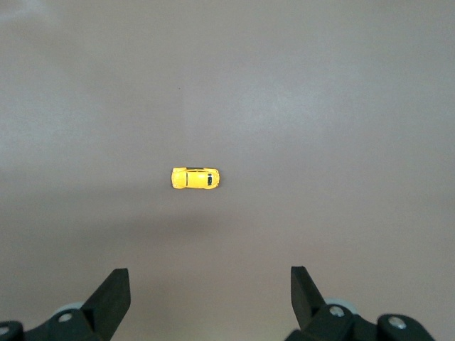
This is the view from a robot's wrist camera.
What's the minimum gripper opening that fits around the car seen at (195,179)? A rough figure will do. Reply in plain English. The car seen at (195,179) measures 4 centimetres across.
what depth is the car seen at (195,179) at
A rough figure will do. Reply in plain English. The depth at the car seen at (195,179) is 59 centimetres.
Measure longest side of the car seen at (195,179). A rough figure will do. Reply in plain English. The estimate for the length of the car seen at (195,179) is 11 centimetres.
